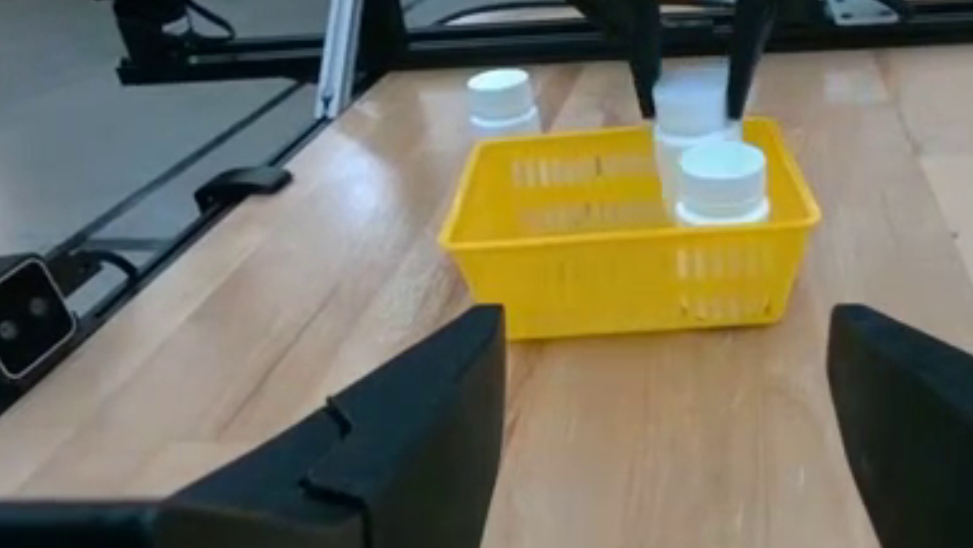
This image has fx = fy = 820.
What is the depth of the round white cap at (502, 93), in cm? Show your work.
Actual span ≈ 3.4 cm
Edges: (471, 98), (531, 90)
Span in the image = √((531 − 471)² + (98 − 90)²) = 61 px
Depth = focal length × actual span ÷ span in the image = 820 × 3.4 ÷ 61 = 45.7 cm
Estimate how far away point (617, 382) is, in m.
0.335
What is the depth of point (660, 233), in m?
0.322
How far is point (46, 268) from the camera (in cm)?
38.5
